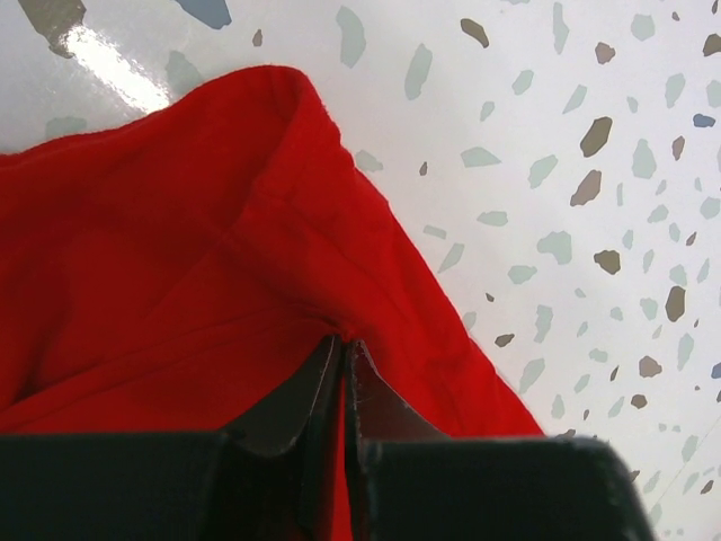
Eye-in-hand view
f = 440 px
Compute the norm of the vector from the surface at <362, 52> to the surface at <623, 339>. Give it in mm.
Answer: Around 194 mm
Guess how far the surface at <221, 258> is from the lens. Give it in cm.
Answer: Around 14.2 cm
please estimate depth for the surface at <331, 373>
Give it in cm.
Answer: Around 11.0 cm
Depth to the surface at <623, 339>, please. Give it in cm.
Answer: Around 23.0 cm
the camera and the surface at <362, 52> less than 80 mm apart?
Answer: No
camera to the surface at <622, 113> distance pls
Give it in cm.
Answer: Around 19.6 cm
